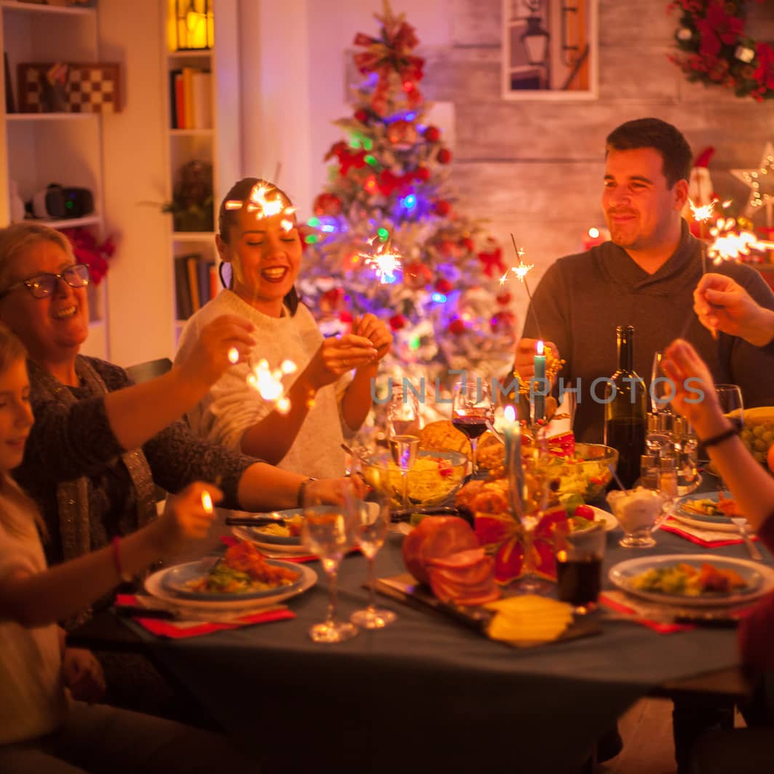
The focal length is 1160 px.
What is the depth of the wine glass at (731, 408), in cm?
259.8
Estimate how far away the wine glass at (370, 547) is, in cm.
187.5
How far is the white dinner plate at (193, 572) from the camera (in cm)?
190.3
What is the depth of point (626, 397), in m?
2.85
